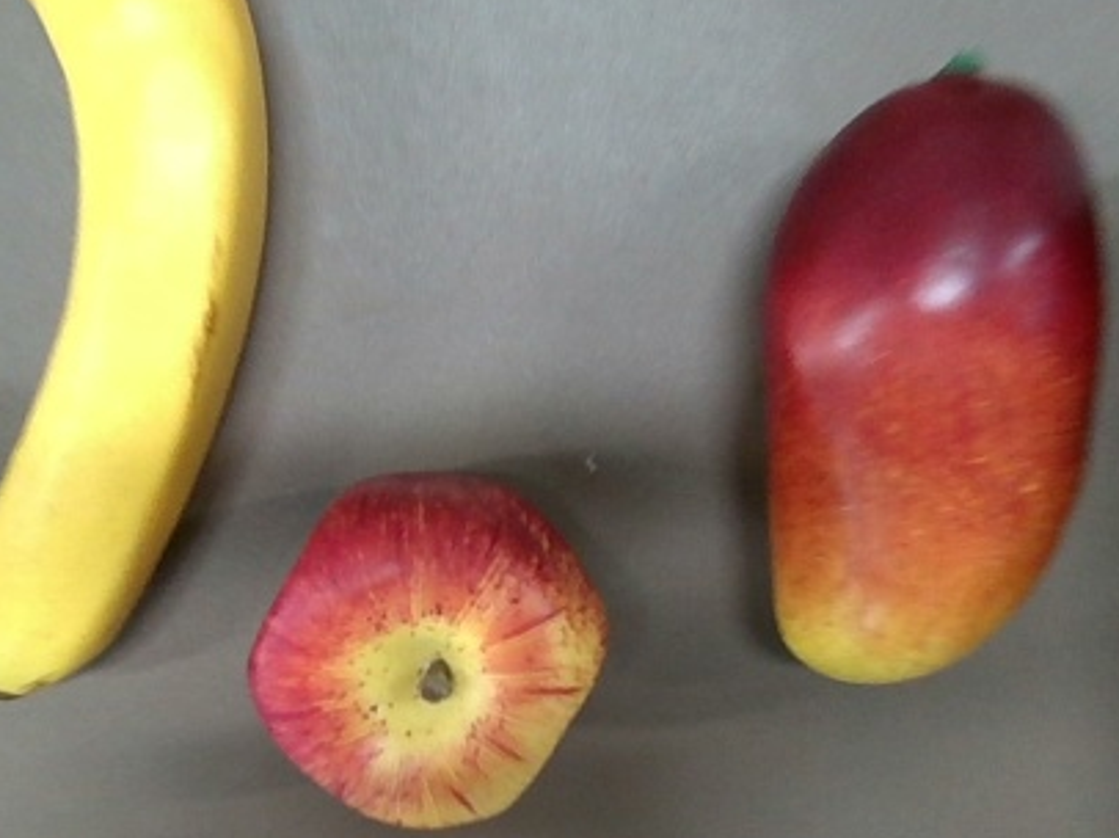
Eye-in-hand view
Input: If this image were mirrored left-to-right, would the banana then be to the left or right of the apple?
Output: Right
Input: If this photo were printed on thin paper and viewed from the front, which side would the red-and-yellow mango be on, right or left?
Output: Right
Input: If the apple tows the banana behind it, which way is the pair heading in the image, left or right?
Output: Right
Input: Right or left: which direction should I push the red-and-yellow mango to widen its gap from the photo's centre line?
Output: Right
